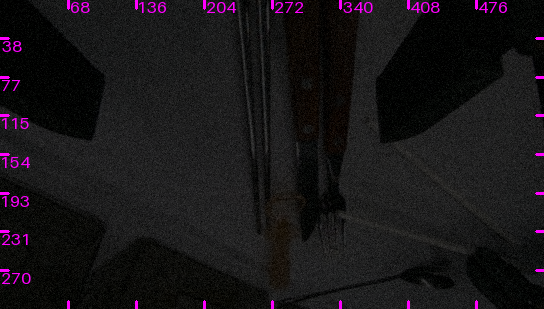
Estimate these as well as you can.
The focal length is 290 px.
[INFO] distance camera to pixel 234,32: 13 cm
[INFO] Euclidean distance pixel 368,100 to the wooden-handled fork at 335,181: 6 cm
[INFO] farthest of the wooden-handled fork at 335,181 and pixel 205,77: the wooden-handled fork at 335,181
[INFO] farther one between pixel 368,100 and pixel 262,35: pixel 368,100
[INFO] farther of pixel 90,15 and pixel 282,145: pixel 282,145
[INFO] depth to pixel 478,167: 21 cm
